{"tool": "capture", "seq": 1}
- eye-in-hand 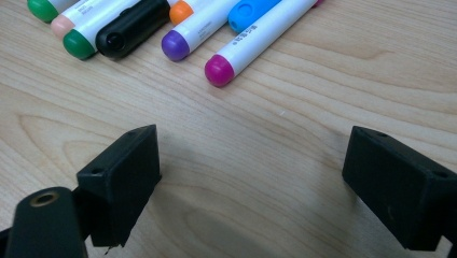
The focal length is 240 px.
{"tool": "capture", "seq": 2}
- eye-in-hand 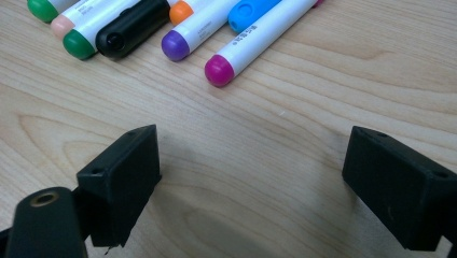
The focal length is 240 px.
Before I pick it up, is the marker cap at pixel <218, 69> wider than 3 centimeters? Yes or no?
no
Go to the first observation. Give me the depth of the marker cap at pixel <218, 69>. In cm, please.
11.4 centimeters
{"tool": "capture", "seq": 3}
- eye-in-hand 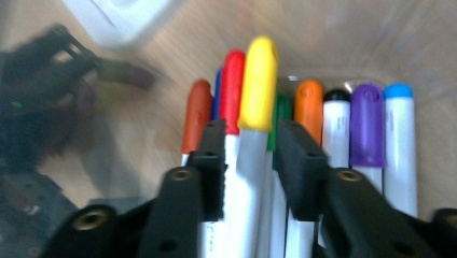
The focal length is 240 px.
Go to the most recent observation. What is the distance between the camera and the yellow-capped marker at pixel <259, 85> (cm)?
11.4 centimeters
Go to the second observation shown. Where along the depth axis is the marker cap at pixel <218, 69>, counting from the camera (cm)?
11.4 centimeters
